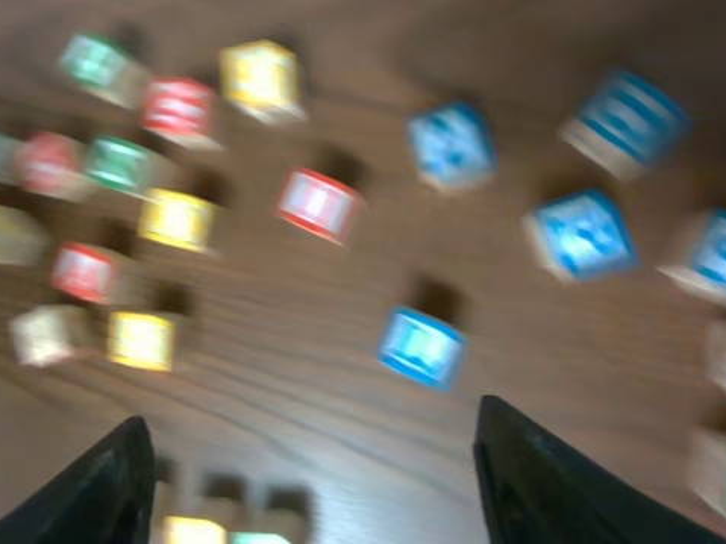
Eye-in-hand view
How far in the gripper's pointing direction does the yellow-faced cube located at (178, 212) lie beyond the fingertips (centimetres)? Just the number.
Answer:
20.0
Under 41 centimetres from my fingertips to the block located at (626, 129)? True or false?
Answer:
true
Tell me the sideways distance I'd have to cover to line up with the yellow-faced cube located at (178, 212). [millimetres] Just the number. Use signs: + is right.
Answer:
-72
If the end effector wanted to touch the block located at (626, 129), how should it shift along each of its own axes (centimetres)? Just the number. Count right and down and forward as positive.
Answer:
15.0, -3.6, 16.1
